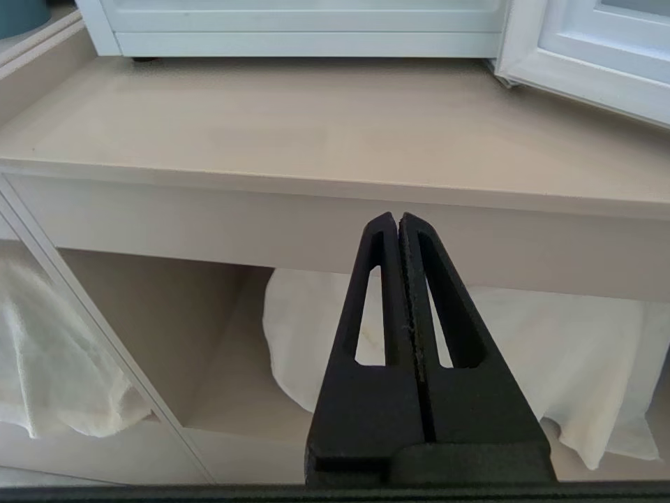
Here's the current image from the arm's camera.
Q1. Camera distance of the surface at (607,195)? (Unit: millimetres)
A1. Maybe 275 millimetres.

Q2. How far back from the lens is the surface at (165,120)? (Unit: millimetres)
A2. 363 millimetres.

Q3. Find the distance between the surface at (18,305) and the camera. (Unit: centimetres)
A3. Maybe 69.2 centimetres.

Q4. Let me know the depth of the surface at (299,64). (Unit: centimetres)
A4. It's about 42.0 centimetres away.

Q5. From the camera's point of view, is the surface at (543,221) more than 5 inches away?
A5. Yes

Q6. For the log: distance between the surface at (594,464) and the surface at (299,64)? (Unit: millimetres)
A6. That's roughly 640 millimetres.

